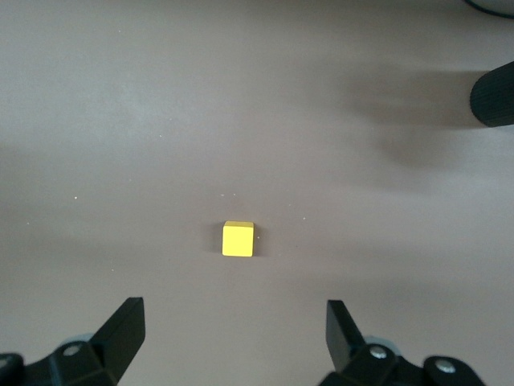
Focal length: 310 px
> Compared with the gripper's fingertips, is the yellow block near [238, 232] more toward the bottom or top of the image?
top
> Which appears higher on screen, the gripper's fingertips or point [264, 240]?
point [264, 240]
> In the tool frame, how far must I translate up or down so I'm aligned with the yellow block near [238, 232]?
0.044 metres down
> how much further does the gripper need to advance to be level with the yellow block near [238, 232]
about 0.345 metres
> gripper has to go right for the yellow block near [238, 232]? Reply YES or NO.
NO
